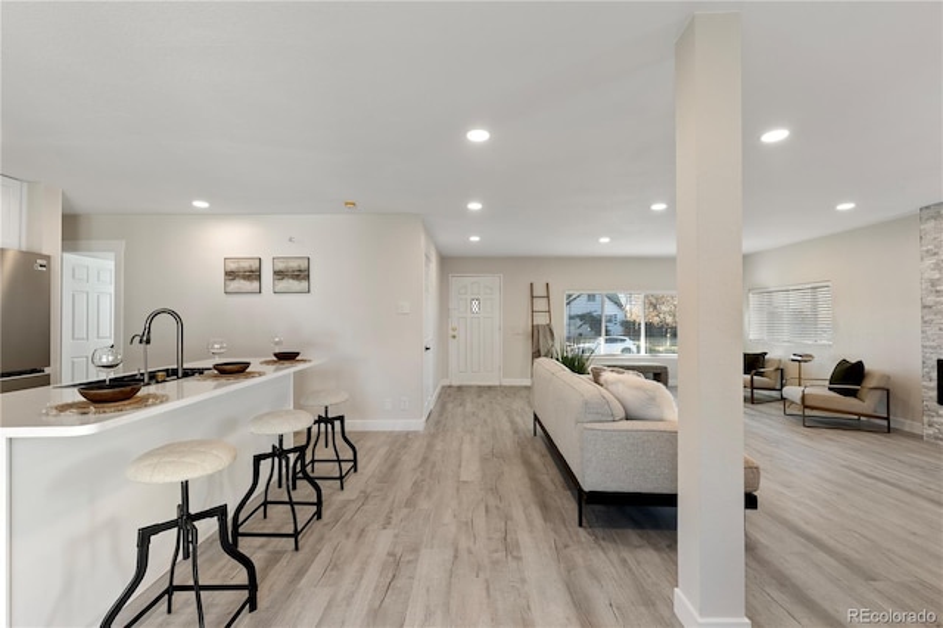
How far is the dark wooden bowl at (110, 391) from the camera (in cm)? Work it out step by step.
Endpoints: (78, 393), (141, 389)
Real size ~ 24.0 cm
Size in the image = sqrt((141 - 78)**2 + (393 - 389)**2) = 63 px
Focal length ~ 420 px
Depth = focal length * real size / size in the image = 420 * 24.0 / 63 = 160.0 cm
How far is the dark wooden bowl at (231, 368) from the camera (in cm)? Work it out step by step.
Endpoints: (212, 366), (250, 366)
Real size ~ 23.1 cm
Size in the image = 250 - 212 = 38 px
Depth = focal length * real size / size in the image = 420 * 23.1 / 38 = 255.3 cm
